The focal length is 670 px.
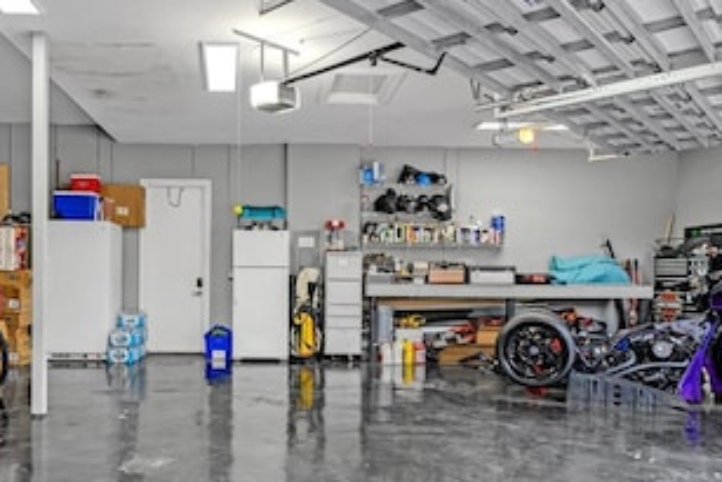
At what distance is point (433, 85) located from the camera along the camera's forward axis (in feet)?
21.2

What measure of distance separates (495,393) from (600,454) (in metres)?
2.12

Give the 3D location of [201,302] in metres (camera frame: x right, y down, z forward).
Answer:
(-2.22, 0.85, 8.91)

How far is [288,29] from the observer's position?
4.89 metres

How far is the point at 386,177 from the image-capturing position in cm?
948

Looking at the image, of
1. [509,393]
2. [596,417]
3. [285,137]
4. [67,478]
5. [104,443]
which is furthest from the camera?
[285,137]

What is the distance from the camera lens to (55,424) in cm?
450

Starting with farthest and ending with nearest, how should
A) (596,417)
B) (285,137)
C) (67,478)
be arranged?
(285,137) > (596,417) > (67,478)

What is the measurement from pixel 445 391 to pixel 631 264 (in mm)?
4433

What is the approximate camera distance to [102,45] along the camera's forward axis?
5.15m

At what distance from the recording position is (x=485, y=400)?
5.96 m

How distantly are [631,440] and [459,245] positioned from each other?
16.5 ft

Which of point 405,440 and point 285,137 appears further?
point 285,137

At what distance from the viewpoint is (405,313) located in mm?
8947

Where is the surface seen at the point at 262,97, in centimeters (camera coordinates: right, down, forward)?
(-82, -113, 536)

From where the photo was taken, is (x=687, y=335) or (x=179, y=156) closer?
(x=687, y=335)

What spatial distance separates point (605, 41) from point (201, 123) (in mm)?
4954

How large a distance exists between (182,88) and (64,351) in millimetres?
3604

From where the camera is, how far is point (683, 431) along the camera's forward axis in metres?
4.93

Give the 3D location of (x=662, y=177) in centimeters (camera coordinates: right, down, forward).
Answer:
(397, -81, 973)

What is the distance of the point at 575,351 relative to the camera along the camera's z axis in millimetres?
6578

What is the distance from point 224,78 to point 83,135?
3607mm

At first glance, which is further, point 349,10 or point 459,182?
point 459,182
